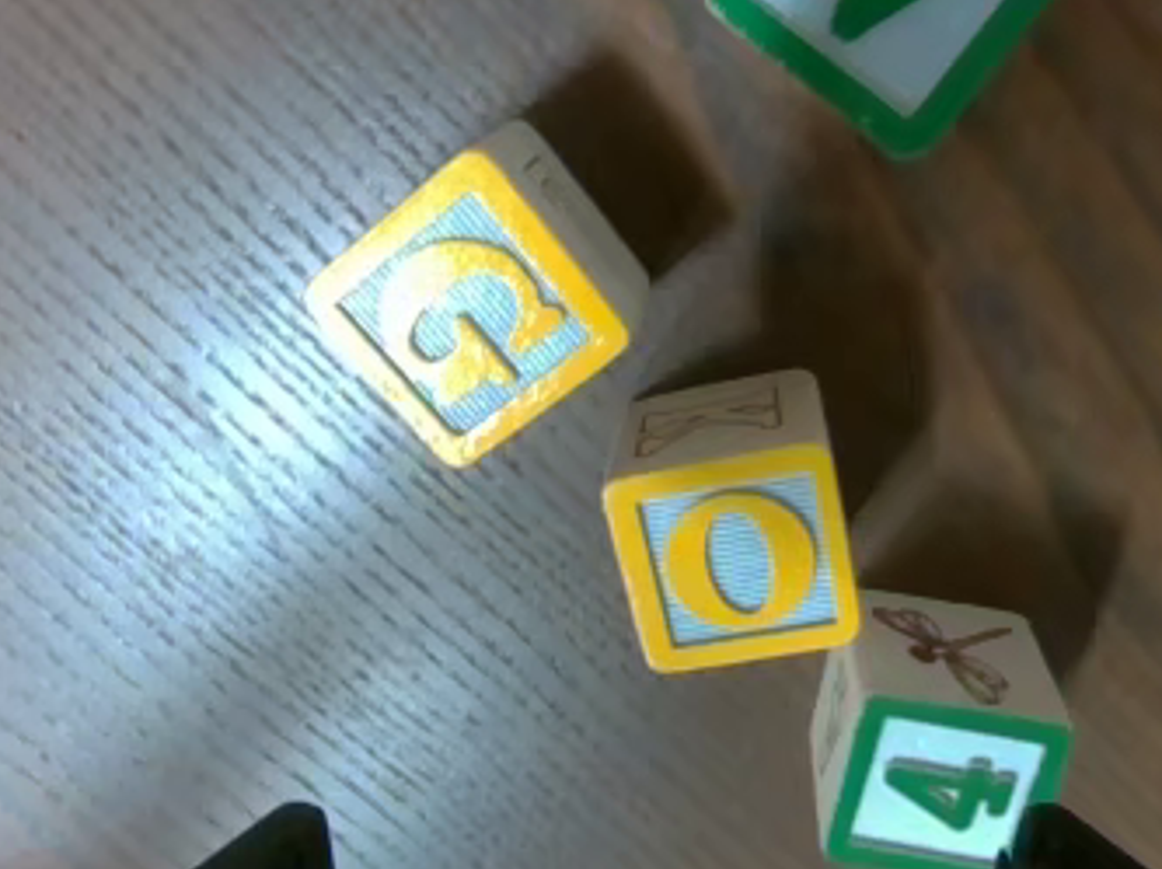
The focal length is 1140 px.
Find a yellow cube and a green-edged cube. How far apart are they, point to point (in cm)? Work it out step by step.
Yellow cube: pixel (483, 298), depth ≈ 13.7 cm
Green-edged cube: pixel (940, 717), depth ≈ 15.6 cm
Difference in the image plane ≈ 8.1 cm
Depth difference = 15.6 − 13.7 = 1.9 cm
Straight-line distance = √(difference in the image plane² + depth difference²) = √(8.1² + 1.9²) = 8.3 cm
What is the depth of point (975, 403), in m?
0.17
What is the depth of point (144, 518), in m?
0.19
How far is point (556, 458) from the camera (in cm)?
17.7
